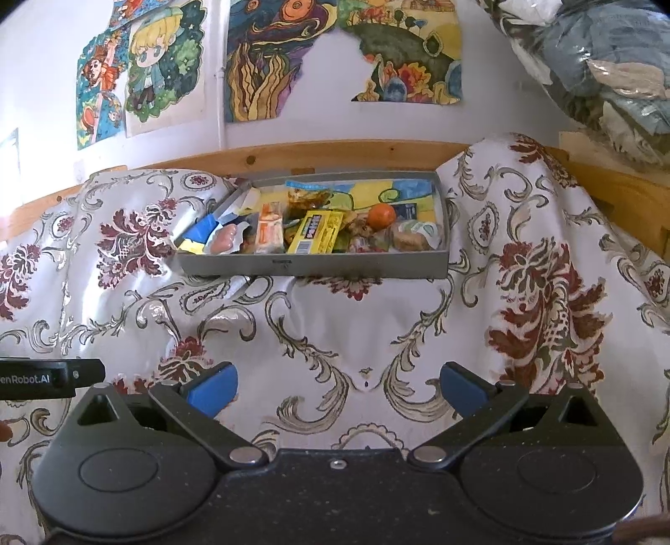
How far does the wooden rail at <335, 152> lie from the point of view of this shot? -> 570 millimetres
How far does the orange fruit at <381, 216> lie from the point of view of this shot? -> 379 millimetres
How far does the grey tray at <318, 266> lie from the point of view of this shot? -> 348 millimetres
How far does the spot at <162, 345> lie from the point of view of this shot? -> 313 millimetres
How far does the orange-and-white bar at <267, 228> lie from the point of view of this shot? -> 407 millimetres
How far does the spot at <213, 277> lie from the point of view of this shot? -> 412 millimetres
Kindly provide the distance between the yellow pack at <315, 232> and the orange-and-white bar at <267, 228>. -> 72 millimetres
